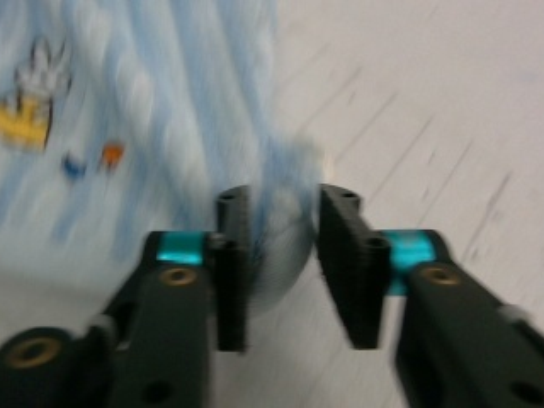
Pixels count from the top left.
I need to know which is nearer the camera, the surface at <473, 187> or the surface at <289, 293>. surface at <289, 293>
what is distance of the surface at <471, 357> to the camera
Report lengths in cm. 5.1
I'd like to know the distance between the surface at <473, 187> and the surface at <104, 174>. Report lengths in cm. 14.1
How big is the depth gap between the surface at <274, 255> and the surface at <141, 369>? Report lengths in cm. 5.1
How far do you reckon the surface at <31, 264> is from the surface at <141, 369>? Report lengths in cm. 6.4
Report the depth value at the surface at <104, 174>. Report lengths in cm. 10.6
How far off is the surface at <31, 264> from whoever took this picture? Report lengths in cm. 9.1
